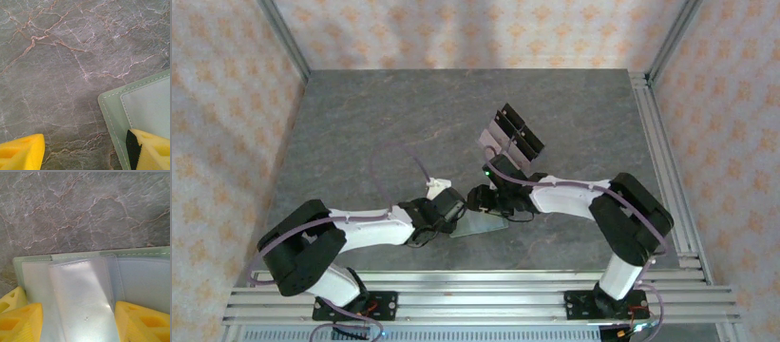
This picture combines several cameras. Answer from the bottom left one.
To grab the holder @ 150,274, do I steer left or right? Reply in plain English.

Relative to the gripper, the holder @ 150,274 is on the right.

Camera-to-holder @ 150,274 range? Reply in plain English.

The holder @ 150,274 is at a depth of 8.1 centimetres.

